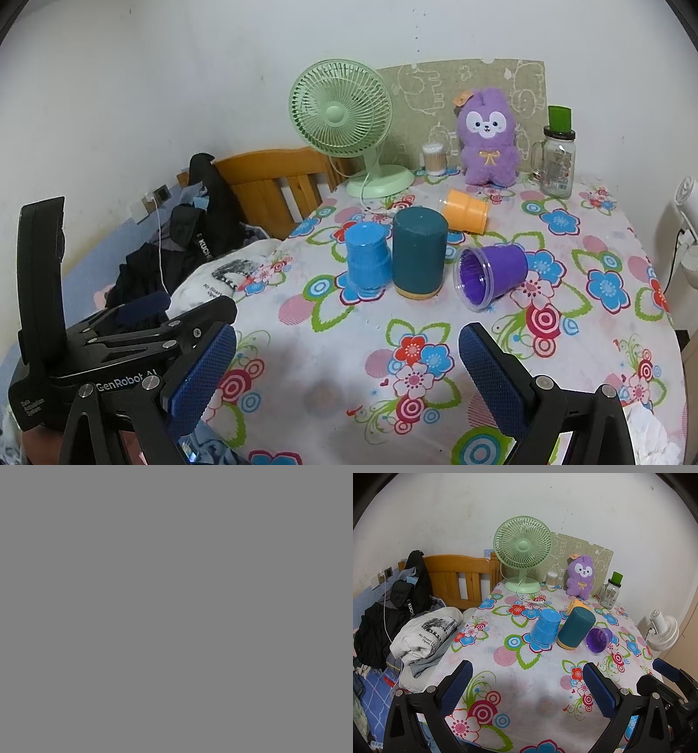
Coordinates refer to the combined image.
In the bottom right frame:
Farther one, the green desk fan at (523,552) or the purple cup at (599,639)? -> The green desk fan is deeper.
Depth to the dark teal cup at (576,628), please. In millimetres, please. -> The dark teal cup at (576,628) sits about 294 mm away.
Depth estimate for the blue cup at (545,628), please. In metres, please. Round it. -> The blue cup at (545,628) sits about 0.31 m away.
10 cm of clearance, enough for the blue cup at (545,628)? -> Yes.
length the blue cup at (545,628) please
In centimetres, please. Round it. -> It measures roughly 10 cm.
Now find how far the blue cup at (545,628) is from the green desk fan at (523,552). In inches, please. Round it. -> roughly 11 in
